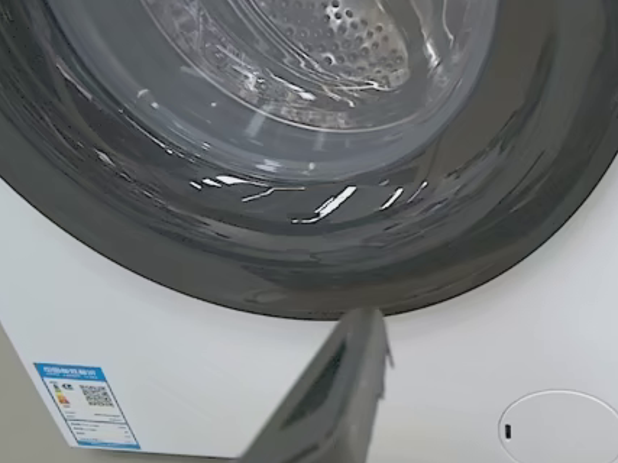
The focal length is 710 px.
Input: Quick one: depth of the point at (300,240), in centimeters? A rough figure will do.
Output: 53 centimeters.
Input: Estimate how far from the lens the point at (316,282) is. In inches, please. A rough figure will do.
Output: 21 inches.
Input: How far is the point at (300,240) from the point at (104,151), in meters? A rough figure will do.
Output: 0.15 meters.
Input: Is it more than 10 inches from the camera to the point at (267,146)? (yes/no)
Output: Yes.
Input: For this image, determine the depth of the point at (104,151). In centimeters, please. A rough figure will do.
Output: 55 centimeters.
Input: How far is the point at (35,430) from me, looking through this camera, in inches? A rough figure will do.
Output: 34 inches.
